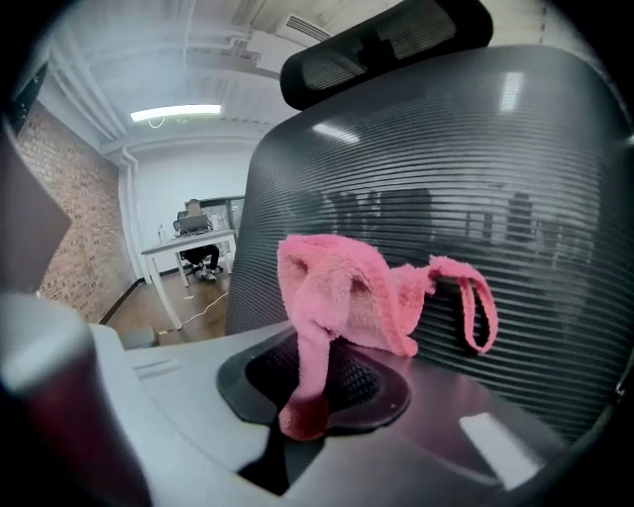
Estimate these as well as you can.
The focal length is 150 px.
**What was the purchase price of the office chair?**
The price of the chair cannot be determined from the photo.

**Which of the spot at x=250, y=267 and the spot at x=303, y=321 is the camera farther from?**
spot at x=250, y=267

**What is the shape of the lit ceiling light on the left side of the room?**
The ceiling light is long and narrow, like a bar.

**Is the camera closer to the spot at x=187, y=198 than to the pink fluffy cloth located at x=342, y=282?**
no

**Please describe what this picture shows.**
The picture is a wide-angle view of an office in which a pink fluffy item rests in front of a dark, ribbed chair back, with a person seated at a white desk in the background.

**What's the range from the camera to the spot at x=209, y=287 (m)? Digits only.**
1.743

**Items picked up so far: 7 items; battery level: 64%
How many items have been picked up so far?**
7 items

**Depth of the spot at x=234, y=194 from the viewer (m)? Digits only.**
2.917

